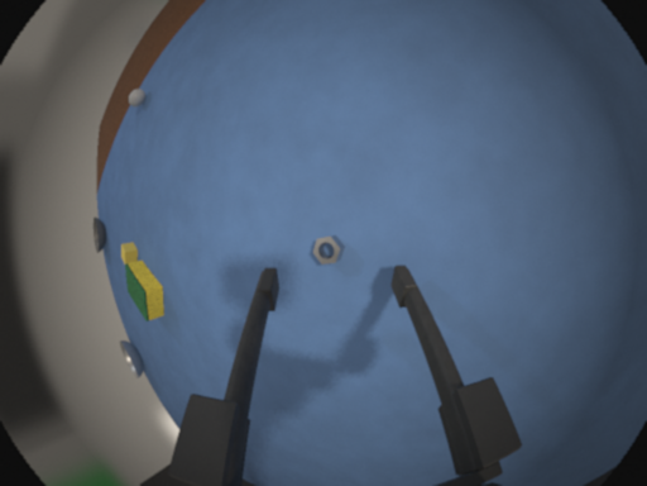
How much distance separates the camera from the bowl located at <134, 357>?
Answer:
478 millimeters
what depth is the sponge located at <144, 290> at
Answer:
287 millimeters
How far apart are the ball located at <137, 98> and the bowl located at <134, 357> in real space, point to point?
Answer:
708 millimeters
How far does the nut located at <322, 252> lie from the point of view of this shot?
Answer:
174 millimeters
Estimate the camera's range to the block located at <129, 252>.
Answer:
343 millimeters
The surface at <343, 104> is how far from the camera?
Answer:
154 millimeters
